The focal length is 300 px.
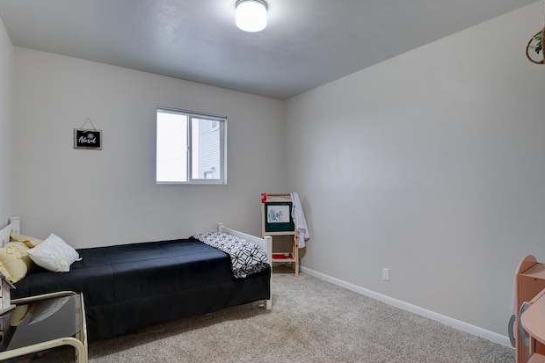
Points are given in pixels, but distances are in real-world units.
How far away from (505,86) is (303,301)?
255 cm

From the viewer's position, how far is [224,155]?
4.05 m

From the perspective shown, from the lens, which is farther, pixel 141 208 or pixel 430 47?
pixel 141 208

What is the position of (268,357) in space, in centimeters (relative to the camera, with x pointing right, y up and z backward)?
(-3, -122, -211)

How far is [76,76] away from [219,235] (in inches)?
86.6

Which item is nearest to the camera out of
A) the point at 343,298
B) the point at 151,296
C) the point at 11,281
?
the point at 11,281

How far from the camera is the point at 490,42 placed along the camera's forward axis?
2.36 metres

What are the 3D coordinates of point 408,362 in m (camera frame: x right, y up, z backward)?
(0.91, -1.22, -2.03)

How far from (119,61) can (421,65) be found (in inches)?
117

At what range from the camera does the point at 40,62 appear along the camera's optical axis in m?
2.90

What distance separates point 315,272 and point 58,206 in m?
2.99

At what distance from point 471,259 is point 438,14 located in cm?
192

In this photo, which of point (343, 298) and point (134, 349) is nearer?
point (134, 349)

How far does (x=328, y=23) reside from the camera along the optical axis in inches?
94.3

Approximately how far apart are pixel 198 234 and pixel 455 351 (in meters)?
2.77

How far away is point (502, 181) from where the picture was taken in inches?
90.2

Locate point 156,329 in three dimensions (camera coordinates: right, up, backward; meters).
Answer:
(-0.97, -1.23, -2.53)

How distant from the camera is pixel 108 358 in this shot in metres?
2.10

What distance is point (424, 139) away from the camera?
2789 millimetres

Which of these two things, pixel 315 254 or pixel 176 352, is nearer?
pixel 176 352

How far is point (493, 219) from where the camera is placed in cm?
233

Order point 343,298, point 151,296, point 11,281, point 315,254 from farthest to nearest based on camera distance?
point 315,254, point 343,298, point 151,296, point 11,281

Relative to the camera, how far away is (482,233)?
240 centimetres
